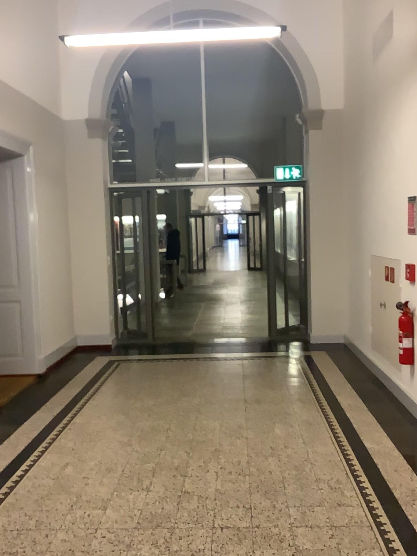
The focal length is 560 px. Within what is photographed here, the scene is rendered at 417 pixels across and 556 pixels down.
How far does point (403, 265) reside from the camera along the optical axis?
4.56m

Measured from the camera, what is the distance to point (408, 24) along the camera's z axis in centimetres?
412

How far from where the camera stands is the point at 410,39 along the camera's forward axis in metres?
4.11

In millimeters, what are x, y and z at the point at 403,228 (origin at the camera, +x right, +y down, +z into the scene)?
(1588, -405, 4532)

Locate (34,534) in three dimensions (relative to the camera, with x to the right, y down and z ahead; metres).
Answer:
(-0.88, 1.30, 2.86)

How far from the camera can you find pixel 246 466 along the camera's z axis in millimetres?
3577

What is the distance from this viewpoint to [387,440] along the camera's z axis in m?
3.93

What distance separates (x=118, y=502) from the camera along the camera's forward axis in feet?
10.3

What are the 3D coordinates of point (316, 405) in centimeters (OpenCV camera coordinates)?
(91, 107, 470)

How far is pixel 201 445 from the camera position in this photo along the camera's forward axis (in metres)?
3.94

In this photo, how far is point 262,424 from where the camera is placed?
170 inches

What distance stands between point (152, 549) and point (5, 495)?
1076 mm

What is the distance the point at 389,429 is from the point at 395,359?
84 cm

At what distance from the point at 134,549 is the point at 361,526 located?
1.13 meters

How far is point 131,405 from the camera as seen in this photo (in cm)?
484
